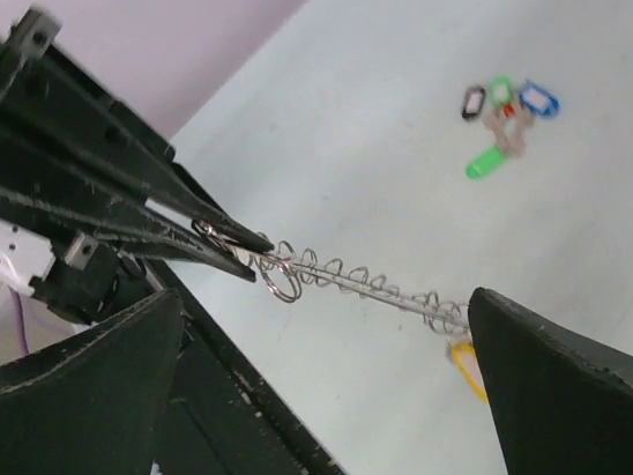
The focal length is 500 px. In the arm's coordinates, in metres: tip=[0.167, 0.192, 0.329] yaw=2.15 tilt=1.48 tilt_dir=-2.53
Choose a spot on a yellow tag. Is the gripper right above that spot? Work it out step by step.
Yellow tag: at (461, 358)
Spot straight below the gripper: (493, 466)
Error right in the image: about -0.011 m
Error up in the image: about 0.089 m
Image right, in the arm's axes = (cos(yaw), sin(yaw)) = (cos(2.15), sin(2.15)) = (-0.547, 0.837)
Image up, in the arm's axes = (-sin(yaw), cos(yaw)) = (-0.837, -0.547)
Move = error right * image right + error up * image up = -0.011 * (-0.547, 0.837) + 0.089 * (-0.837, -0.547) = (-0.068, -0.058) m
Target = tip + move = (0.167, 0.192) + (-0.068, -0.058) = (0.099, 0.134) m
Distance to move = sqrt((-0.068)^2 + (-0.058)^2) = 0.089 m
Lined up (within 0.02 m)? 0.089 >= 0.02, so no
